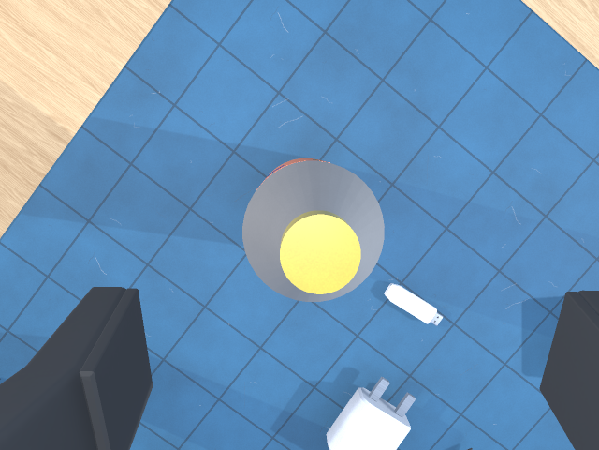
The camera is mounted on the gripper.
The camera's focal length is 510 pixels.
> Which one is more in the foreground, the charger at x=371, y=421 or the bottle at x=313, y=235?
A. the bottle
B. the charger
A
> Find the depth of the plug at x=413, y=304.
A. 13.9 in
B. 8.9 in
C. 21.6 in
A
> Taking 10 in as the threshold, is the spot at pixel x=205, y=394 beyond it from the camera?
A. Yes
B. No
A
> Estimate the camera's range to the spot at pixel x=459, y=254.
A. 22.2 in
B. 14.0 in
B
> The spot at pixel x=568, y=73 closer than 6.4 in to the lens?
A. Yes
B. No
B
